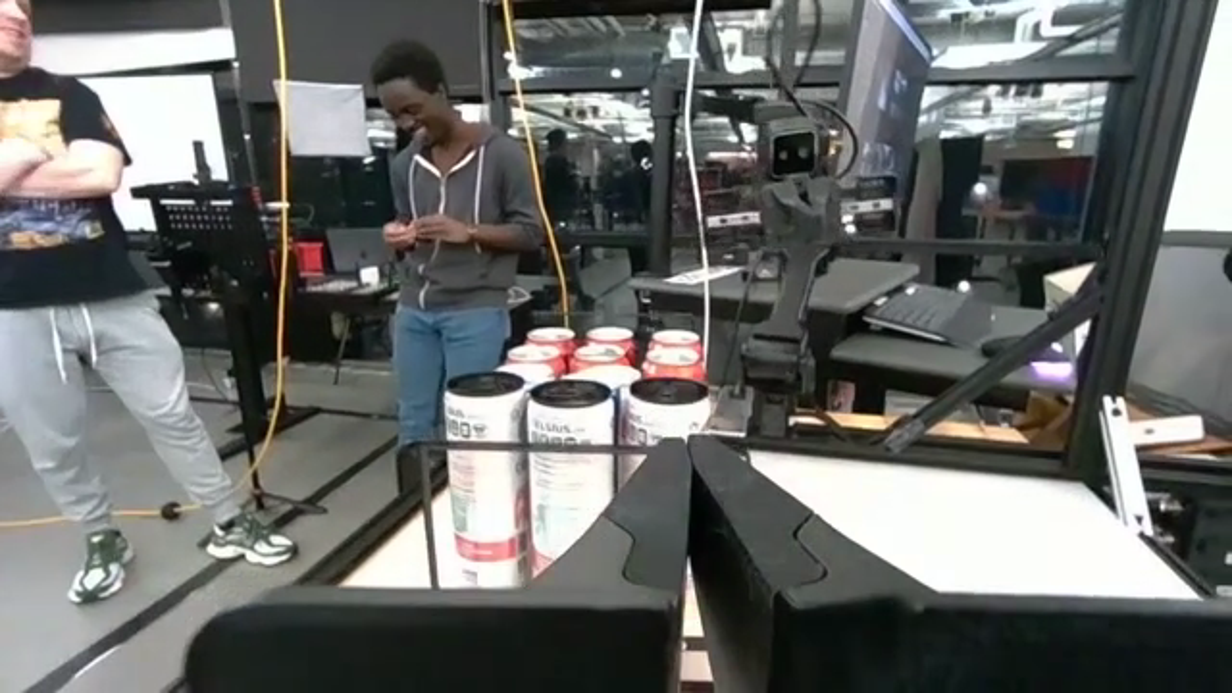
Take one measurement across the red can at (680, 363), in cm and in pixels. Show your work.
True size: about 5.6 cm
Edges: (646, 360), (703, 366)
Apparent size = sqrt((703 - 646)^2 + (366 - 360)^2) = 57 px
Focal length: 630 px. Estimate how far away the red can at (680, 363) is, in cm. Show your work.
Distance = focal length * true size / apparent size = 630 * 5.6 / 57 = 61.9 cm
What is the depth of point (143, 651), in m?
1.67
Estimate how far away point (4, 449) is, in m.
2.90
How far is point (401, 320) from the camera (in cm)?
203.5
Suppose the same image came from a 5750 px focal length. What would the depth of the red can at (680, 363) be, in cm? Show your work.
Distance = focal length * true size / apparent size = 5750 * 5.6 / 57 = 564.9 cm
